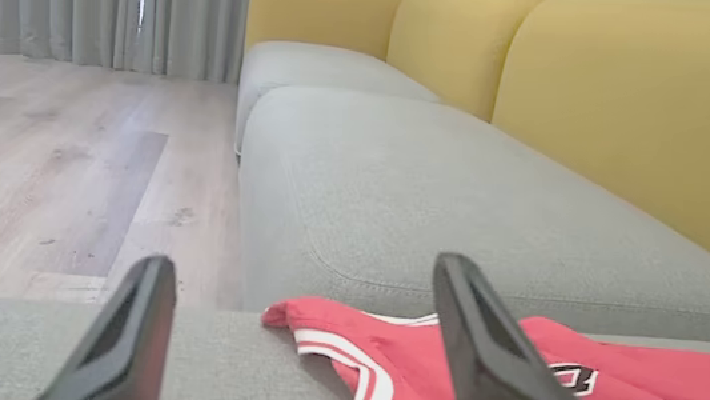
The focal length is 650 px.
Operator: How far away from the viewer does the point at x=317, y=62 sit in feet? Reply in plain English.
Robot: The camera's distance to the point at x=317, y=62 comes out to 6.8 ft.
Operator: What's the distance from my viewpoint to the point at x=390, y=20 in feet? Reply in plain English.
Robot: Along the camera's viewing axis, the point at x=390, y=20 is 9.1 ft out.
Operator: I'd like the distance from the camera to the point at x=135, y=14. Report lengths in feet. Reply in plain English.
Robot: The point at x=135, y=14 sits 11.2 ft from the camera.
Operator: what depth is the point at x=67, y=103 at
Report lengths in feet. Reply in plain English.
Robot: From where the picture was taken, the point at x=67, y=103 is about 8.2 ft away.
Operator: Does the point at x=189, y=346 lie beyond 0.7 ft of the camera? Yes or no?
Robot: Yes.
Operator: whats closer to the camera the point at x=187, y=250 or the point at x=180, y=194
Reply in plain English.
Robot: Of the point at x=187, y=250 and the point at x=180, y=194, the lower depth value goes to the point at x=187, y=250.
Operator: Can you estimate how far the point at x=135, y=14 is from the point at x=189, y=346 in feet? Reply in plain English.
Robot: The segment joining the point at x=189, y=346 and the point at x=135, y=14 has a length of 11.1 ft.
